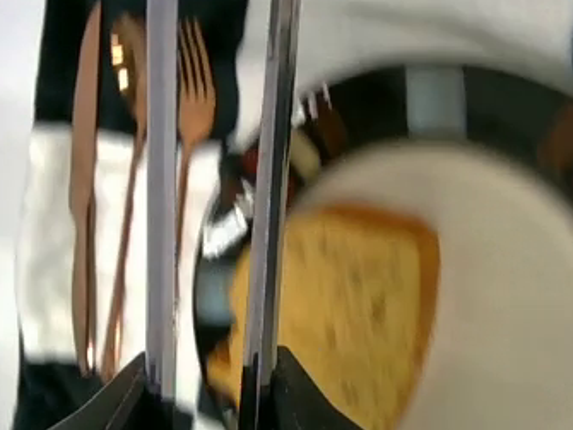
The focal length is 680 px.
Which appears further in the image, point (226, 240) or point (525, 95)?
point (226, 240)

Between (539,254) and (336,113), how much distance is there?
0.10 metres

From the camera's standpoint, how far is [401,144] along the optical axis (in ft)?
0.92

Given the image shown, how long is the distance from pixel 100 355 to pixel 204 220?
12.2 centimetres

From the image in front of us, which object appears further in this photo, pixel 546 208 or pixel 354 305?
pixel 354 305

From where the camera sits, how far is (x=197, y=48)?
333 mm

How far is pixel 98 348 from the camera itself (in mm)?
399

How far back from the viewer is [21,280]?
1.346 ft

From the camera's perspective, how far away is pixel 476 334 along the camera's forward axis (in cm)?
27.4

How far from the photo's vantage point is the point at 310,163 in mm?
299

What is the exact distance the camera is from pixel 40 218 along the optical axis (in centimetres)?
39.9

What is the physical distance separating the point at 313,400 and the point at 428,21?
0.651 feet

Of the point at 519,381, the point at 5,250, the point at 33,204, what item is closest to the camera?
the point at 519,381

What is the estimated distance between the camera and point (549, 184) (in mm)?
249

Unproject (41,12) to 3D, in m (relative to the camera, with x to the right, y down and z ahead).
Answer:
(-0.149, -0.122, 0.410)

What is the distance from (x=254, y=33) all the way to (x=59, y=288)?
19.8 centimetres

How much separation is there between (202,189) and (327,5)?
107 mm

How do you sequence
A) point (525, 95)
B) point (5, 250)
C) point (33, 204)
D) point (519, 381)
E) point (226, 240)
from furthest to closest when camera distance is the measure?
point (5, 250) → point (33, 204) → point (226, 240) → point (519, 381) → point (525, 95)

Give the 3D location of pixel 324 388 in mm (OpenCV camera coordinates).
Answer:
(16, 74, 287)

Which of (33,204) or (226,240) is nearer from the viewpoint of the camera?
(226,240)

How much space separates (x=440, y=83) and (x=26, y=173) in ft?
0.93

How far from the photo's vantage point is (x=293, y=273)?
288 mm

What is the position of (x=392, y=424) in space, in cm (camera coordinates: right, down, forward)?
(4.4, 8.7, 27.8)
